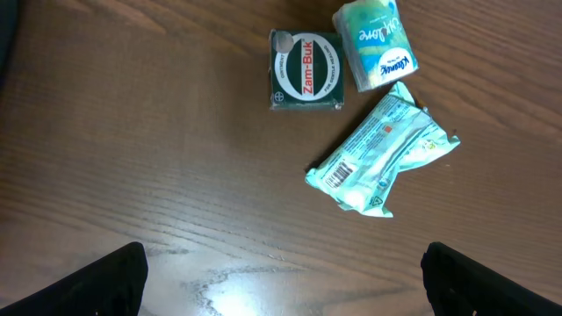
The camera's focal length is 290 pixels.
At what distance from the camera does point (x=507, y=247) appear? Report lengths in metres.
Around 0.299 m.
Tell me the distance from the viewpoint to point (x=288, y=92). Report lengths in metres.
It's about 0.237 m away.
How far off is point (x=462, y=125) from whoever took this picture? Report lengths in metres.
Point (x=462, y=125) sits about 0.287 m away.
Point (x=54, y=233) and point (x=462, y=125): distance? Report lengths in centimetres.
It comes to 39.0 cm.
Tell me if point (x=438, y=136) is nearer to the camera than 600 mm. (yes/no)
Yes.
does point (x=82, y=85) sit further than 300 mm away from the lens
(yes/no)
No.
